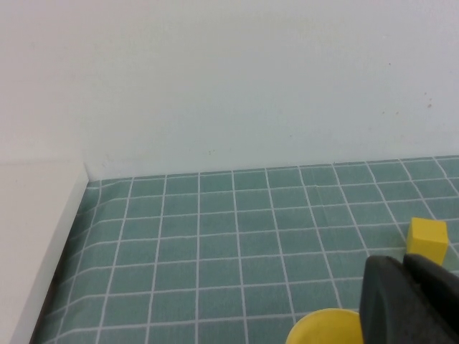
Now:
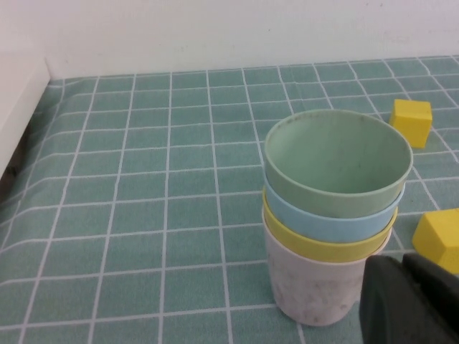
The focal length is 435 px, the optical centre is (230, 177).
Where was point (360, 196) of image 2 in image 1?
out of view
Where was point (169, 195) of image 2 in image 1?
[199, 317]
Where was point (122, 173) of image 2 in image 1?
[155, 290]
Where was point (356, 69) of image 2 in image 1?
[374, 171]
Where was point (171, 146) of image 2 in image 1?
[200, 259]
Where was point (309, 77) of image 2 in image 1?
[329, 179]
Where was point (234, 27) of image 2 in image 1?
[258, 135]
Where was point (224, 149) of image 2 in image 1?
[250, 263]
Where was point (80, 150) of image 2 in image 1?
[117, 263]
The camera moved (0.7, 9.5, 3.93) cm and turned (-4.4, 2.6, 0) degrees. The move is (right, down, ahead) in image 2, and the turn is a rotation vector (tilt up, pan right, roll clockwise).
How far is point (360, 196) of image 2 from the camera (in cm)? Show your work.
Match in image 1: out of view, so can't triangulate
Depth ≈ 22.5 cm
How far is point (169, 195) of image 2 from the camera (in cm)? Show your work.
Match in image 1: (199, 317)
Lens distortion: small
With the camera's turn undone = (199, 317) rotated by (4.4, -2.6, 0) degrees = (180, 281)
Disparity in y = 281 − 195 = 86 px
Pixels from centre = 281 − 177 = 104 px
Depth = (focal length × move down − pixels from centre × move ahead) / disparity = (435 × 9.5 − 104 × 3.93) / 86 = (4132.5 − 408.72) / 86 = 3723.78 / 86 = 43.3 cm
